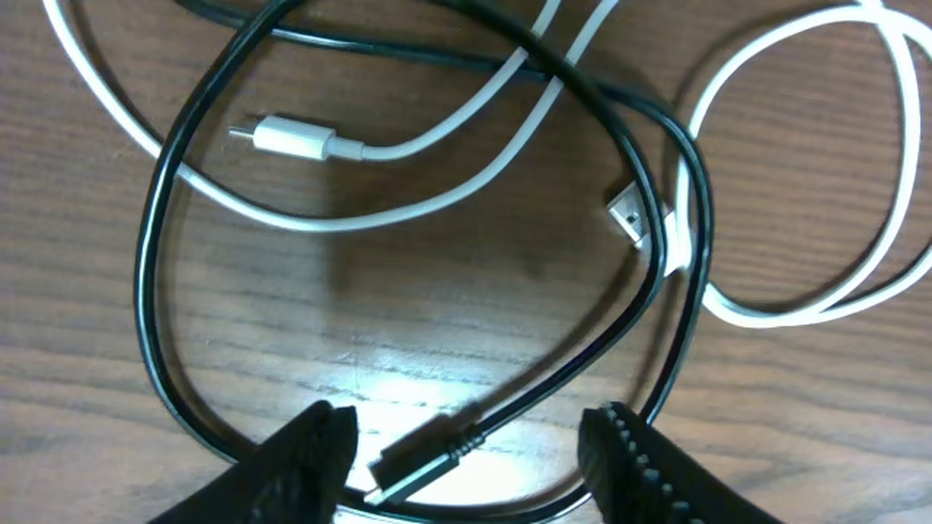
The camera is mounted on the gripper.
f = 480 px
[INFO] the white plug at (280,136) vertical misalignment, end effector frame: 5.0 centimetres up.
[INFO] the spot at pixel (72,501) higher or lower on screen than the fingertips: Lower.
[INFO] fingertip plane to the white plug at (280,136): 4.4 centimetres.
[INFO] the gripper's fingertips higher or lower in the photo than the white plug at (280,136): Lower.
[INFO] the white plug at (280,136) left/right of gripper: Left.
